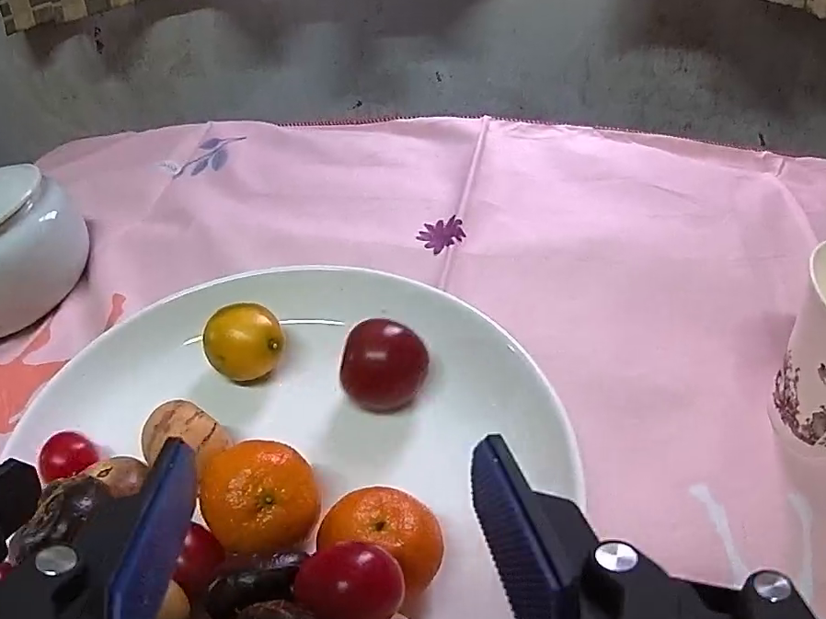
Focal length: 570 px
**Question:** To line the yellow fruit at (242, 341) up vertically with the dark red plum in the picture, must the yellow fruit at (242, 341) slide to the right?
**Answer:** yes

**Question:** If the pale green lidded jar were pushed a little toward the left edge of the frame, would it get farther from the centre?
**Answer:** yes

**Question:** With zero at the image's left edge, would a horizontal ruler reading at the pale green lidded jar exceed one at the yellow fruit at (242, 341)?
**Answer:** no

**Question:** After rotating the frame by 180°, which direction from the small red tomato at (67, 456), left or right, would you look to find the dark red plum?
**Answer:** left

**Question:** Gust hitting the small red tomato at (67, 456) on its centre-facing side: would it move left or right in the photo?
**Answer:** left

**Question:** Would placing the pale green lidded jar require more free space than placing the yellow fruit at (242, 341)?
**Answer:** yes

